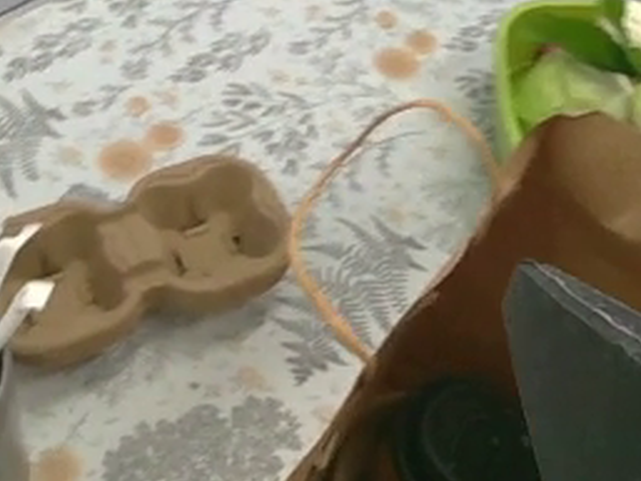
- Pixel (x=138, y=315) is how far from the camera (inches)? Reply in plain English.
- Roughly 24.7 inches.
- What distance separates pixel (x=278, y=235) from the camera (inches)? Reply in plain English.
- 26.1 inches or so.
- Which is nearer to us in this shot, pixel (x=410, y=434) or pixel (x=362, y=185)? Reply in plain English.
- Pixel (x=410, y=434) is closer to the camera.
